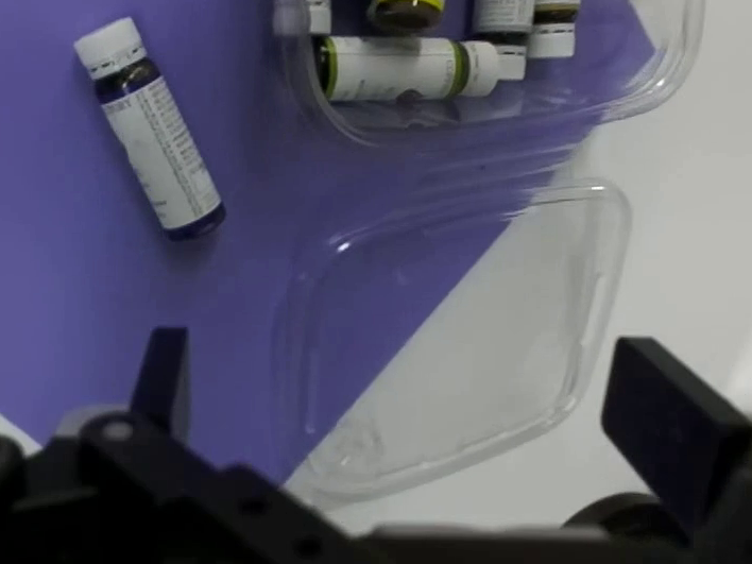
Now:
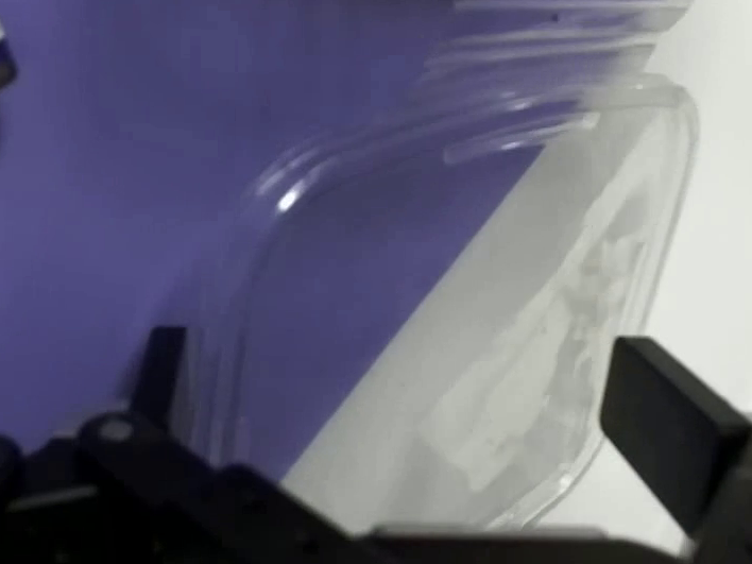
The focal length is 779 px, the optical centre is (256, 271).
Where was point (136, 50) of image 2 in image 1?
[276, 186]
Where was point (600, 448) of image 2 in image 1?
[587, 394]
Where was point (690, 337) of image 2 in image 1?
[668, 320]
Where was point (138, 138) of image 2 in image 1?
[278, 227]
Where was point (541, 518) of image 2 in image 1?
[538, 437]
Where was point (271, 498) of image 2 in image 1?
on the gripper
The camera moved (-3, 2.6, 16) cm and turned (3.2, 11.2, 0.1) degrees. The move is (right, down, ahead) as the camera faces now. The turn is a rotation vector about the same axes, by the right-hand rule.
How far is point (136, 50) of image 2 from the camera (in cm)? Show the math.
Match in image 1: (276, 186)
Lens distortion: small
With the camera's turn undone = (276, 186) rotated by (-3.2, -11.2, -0.1) degrees = (123, 229)
Disparity in y = 229 - 50 = 179 px
Pixels from centre = 229 - 271 = -42 px
Depth = (focal length * move down - pixels from centre * move ahead) / disparity = (779 * 2.6 - (-42) * 16) / 179 = (2025.4 - (-672)) / 179 = 2697.4 / 179 = 15.1 cm
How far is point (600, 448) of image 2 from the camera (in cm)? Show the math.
Match in image 1: (587, 394)
Lens distortion: small
With the camera's turn undone = (587, 394) rotated by (-3.2, -11.2, -0.1) degrees = (422, 430)
Disparity in x = 422 - 600 = -178 px
Pixels from centre = 422 - 256 = 166 px
Depth = (focal length * move right - pixels from centre * move ahead) / disparity = (779 * (-3) - 166 * 16) / (-178) = (-2337 - 2656) / (-178) = -4993 / (-178) = 28.1 cm
